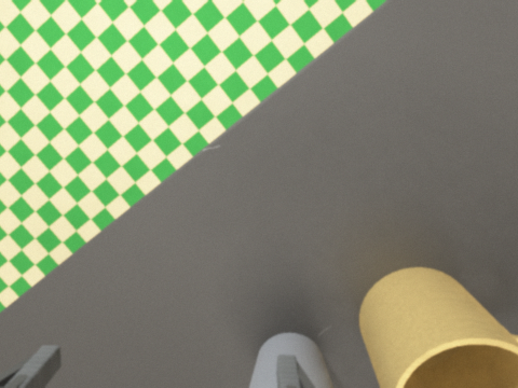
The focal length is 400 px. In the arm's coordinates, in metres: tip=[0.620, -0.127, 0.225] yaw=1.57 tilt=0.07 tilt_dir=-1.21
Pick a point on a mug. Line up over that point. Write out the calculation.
Mug: at (442, 320)
Going straight down, the gripper lands at: (227, 231)
Error right in the image ≈ 0.119 m
Error up in the image ≈ -0.018 m
Image right, in the arm's axes = (cos(yaw), sin(yaw)) = (cos(1.57), sin(1.57)) = (0.001, 1.000)
Image up, in the arm's axes = (-sin(yaw), cos(yaw)) = (-1.000, 0.001)
Move = error right · image right + error up · image up = 0.119 · (0.001, 1.000) + (-0.018) · (-1.000, 0.001) = (0.018, 0.119) m
Goal = tip + move = (0.620, -0.127) + (0.018, 0.119) = (0.638, -0.008) m
Length of the move = √(0.018² + 0.119²) = 0.120 m
Lined up already (within 0.02 m)? 0.120 ≥ 0.02, so no
